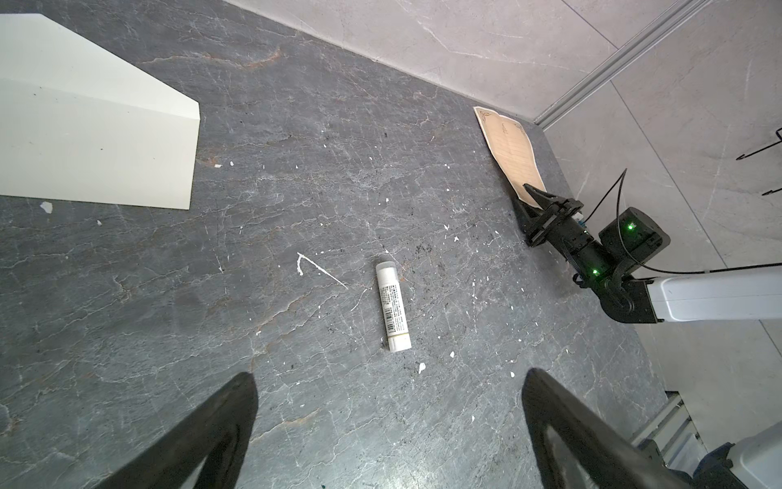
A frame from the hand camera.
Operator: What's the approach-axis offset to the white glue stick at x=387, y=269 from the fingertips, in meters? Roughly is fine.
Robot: roughly 0.22 m
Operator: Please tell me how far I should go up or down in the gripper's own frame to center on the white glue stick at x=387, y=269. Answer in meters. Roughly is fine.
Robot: down 0.10 m
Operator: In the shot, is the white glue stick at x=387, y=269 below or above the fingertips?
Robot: above
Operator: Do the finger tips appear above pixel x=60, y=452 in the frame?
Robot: yes
